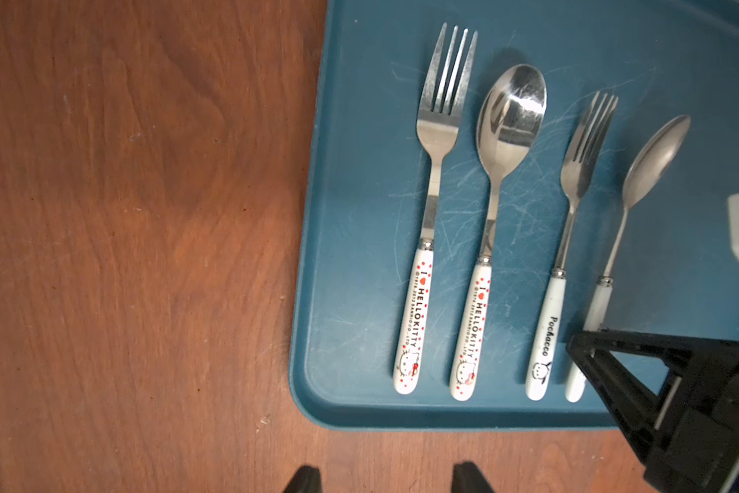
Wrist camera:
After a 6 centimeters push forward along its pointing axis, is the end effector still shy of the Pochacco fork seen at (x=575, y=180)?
yes
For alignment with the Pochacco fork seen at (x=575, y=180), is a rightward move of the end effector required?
yes
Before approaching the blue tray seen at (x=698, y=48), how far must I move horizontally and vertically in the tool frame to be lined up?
In the gripper's own frame, pointing the fingers straight at the blue tray seen at (x=698, y=48) calls for a shift of 18.9 centimeters to the right and 11.1 centimeters up.
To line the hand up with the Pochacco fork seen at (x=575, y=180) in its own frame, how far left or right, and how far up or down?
The sideways and vertical offset from the gripper's axis to the Pochacco fork seen at (x=575, y=180) is 11.1 centimeters to the right and 4.3 centimeters up.
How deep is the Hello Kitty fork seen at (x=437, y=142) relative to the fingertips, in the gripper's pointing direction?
Estimated 12.5 centimeters.
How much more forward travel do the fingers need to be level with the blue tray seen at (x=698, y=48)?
Estimated 18.2 centimeters.
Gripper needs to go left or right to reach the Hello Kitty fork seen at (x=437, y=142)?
Right for the Hello Kitty fork seen at (x=437, y=142).
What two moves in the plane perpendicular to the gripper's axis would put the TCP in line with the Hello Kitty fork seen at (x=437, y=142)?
It's 2.3 centimeters to the right and 6.6 centimeters up in the gripper's frame.
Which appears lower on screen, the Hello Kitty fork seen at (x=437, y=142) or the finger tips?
In the photo, the finger tips appear lower than the Hello Kitty fork seen at (x=437, y=142).
